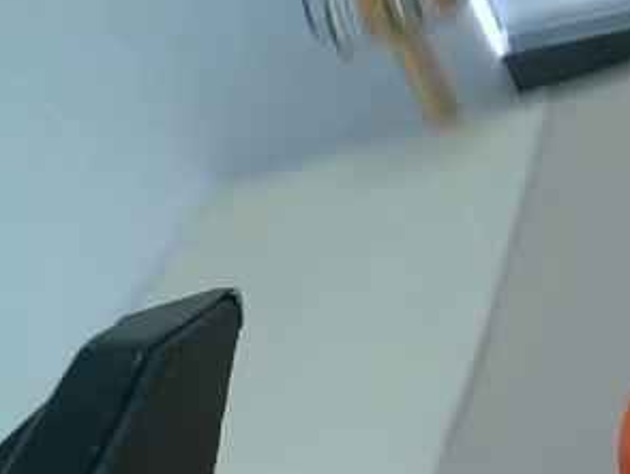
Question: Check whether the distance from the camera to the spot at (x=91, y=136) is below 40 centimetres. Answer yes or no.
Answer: No

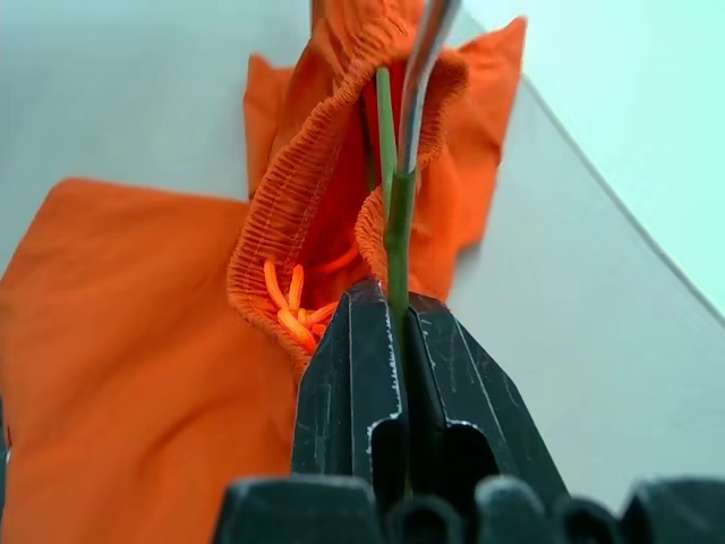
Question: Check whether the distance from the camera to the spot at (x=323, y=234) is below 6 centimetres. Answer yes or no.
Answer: No

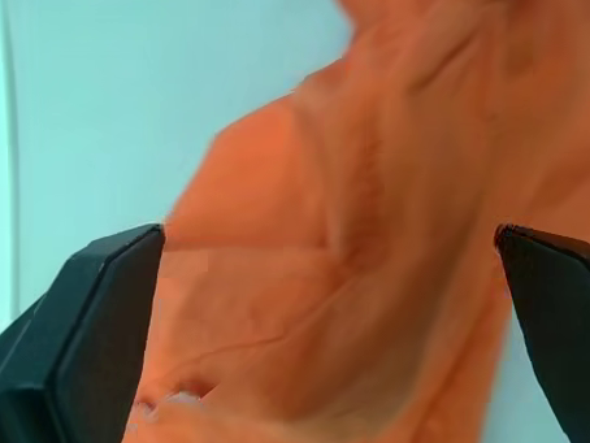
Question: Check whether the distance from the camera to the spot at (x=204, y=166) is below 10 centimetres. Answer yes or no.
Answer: No

